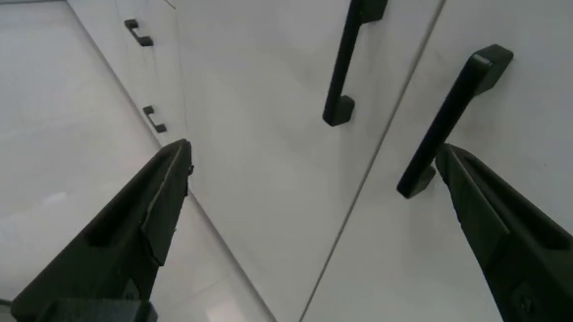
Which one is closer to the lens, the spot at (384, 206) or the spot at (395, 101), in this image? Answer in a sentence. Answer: Of the spot at (384, 206) and the spot at (395, 101), the camera is closer to the spot at (395, 101).
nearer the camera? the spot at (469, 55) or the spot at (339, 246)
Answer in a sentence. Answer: Comparing the spot at (469, 55) and the spot at (339, 246), the smaller distance from the camera belongs to the spot at (469, 55).
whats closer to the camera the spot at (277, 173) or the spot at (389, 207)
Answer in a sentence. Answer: In this photo, of the spot at (277, 173) and the spot at (389, 207), the one closer to the camera is the spot at (389, 207).
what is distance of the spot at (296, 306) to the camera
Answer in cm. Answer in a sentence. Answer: Looking through the camera, the spot at (296, 306) is about 43.4 cm away.
